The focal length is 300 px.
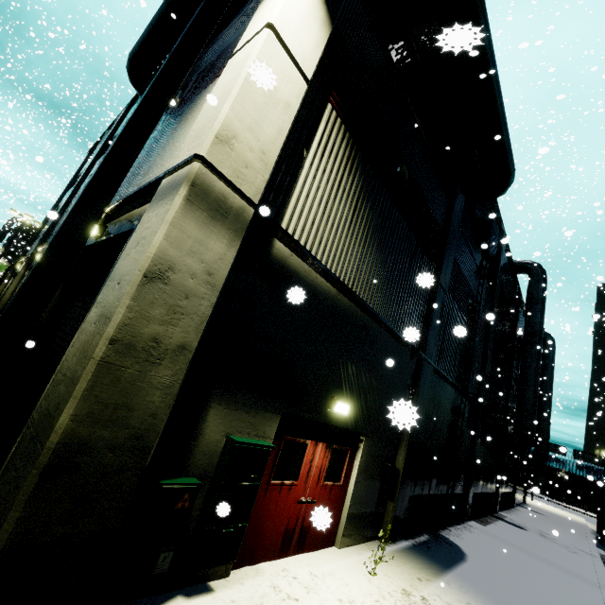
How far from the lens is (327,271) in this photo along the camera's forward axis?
212 inches

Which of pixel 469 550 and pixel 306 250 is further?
pixel 469 550

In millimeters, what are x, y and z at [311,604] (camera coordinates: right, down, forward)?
(130, 4360, 4367)

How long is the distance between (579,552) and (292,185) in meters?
21.8

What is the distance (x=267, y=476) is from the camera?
499cm

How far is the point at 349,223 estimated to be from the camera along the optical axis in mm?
6301

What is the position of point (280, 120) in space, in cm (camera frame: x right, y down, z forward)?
(-33, -272, 452)

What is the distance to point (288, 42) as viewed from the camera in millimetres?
4602

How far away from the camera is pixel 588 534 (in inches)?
866

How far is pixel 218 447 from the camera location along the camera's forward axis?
13.7ft

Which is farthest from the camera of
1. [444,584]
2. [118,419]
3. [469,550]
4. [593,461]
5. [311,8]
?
[593,461]

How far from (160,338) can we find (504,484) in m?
27.0

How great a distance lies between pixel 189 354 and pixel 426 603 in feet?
20.5

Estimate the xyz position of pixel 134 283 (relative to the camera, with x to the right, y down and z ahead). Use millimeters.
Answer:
(-1746, -202, 3148)

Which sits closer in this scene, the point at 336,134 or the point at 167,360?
the point at 167,360

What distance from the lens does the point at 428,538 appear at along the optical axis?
9133mm

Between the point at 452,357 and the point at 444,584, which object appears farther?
the point at 452,357

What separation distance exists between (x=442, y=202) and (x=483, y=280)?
5.50 m

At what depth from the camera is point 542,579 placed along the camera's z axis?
8.90m

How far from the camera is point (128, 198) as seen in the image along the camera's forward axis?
5.11m

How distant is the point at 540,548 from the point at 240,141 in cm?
1857

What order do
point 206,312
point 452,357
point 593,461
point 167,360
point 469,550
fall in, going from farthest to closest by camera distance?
point 593,461
point 452,357
point 469,550
point 206,312
point 167,360

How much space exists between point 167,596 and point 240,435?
6.29 feet
